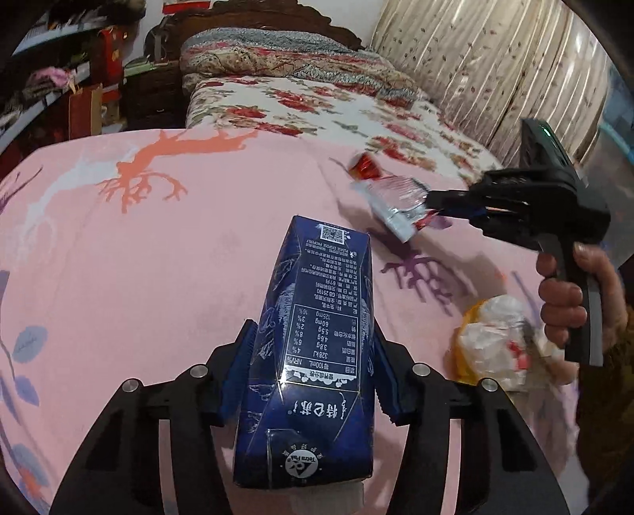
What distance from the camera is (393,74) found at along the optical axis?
3.541ft

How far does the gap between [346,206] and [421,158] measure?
0.560 meters

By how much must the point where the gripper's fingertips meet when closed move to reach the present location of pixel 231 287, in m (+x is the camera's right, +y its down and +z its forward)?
(-0.051, -0.022, 0.021)

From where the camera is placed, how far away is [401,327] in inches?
6.56

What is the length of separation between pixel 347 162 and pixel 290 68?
1027 millimetres

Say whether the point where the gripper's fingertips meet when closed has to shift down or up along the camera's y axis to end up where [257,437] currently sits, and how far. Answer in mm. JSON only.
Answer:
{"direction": "down", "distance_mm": 19}

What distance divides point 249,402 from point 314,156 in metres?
0.302

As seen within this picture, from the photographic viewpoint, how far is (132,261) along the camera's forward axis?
0.139 m

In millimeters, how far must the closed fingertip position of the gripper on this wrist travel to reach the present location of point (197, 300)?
72

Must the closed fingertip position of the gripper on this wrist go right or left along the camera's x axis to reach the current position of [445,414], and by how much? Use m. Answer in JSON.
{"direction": "right", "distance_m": 0.039}

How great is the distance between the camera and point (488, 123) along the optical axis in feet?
3.204

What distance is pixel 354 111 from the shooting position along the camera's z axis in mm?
772

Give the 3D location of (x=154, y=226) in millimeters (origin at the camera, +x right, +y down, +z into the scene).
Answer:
(-123, -32, 162)

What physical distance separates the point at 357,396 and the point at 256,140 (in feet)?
1.057

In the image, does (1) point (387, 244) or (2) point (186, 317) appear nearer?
(2) point (186, 317)

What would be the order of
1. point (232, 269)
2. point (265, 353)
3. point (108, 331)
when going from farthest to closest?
1. point (232, 269)
2. point (108, 331)
3. point (265, 353)

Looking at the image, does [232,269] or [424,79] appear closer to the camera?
[232,269]

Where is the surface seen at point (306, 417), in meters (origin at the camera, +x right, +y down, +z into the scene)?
(-0.001, 0.048, 0.068)

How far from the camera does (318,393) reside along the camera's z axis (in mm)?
74

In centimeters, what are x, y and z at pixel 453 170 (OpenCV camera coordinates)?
(47.2, -31.9, 66.1)

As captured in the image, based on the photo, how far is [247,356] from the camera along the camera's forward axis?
9.1cm

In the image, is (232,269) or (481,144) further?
(481,144)

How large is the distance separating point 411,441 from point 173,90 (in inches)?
66.82

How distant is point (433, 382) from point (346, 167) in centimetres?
29.5

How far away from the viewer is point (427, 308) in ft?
0.606

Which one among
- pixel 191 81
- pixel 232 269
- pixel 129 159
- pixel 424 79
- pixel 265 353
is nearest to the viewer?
pixel 265 353

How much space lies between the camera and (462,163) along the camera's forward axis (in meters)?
0.765
